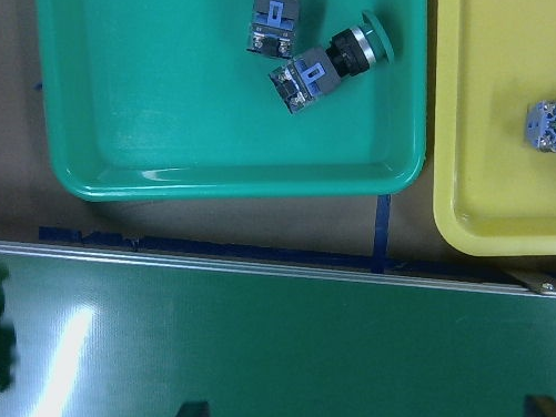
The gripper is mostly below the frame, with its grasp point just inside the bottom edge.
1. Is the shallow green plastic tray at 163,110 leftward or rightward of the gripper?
left
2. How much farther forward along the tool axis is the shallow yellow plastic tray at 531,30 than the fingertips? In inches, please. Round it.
9 in
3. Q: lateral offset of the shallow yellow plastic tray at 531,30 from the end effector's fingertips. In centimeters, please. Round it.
right 13 cm
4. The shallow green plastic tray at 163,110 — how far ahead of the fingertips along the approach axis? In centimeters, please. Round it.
21 cm
